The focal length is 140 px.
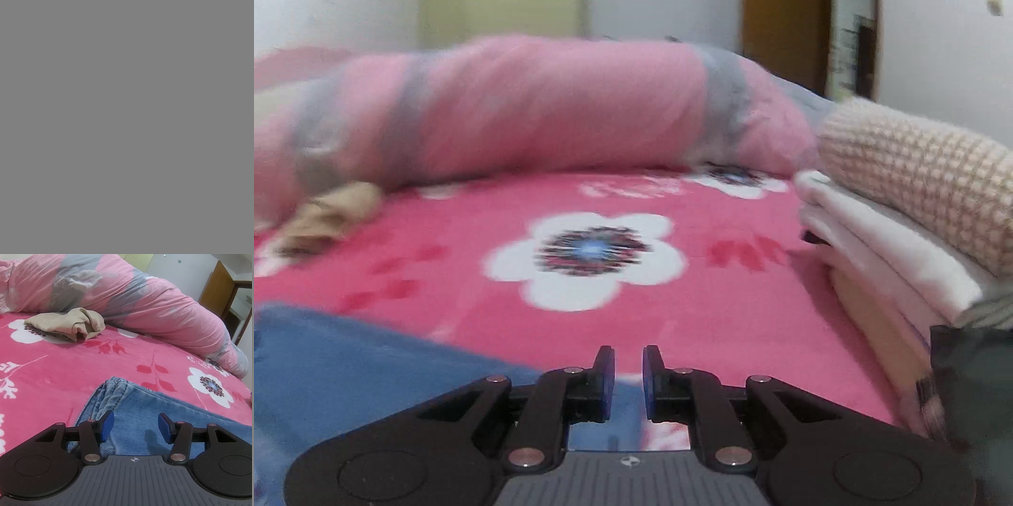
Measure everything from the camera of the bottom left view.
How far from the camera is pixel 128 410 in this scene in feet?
0.555

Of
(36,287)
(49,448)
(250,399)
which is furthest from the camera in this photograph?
(250,399)

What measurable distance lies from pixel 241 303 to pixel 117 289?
3.113 meters

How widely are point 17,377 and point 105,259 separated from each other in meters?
0.499

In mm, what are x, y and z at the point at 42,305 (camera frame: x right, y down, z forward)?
(-308, -271, 414)

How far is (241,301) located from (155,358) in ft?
10.179

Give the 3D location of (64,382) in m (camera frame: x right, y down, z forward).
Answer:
(-0.100, 0.004, 0.222)

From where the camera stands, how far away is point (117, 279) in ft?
1.420

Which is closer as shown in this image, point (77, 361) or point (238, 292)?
point (77, 361)

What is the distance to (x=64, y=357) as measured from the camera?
28.7 cm

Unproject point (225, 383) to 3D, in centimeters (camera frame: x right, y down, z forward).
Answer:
(48.0, 1.5, 58.1)

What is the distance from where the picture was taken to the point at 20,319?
36.4 centimetres

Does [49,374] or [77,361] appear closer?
[49,374]

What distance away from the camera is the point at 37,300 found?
15.30 inches

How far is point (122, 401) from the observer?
0.558ft

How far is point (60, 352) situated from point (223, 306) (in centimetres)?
283.6

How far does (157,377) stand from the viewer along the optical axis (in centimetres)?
36.8

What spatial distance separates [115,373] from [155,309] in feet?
1.206

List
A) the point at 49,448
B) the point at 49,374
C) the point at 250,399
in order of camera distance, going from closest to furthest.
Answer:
the point at 49,448 < the point at 49,374 < the point at 250,399

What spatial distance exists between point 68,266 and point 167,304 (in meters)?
0.412

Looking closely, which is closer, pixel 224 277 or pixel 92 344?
pixel 92 344

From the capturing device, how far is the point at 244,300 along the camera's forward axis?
1.882 meters

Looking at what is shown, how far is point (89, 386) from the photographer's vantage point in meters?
0.236
